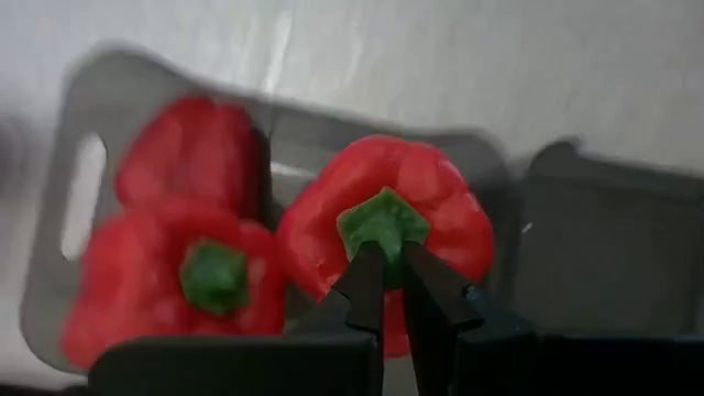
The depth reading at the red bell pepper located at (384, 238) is 10.5 centimeters.
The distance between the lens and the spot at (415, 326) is 8.3 centimeters.
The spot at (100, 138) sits 22.4 centimeters from the camera.
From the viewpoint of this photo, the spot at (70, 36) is 22.1 centimeters away.
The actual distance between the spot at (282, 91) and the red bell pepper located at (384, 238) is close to 16.4 centimeters.
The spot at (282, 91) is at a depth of 23.4 centimeters.
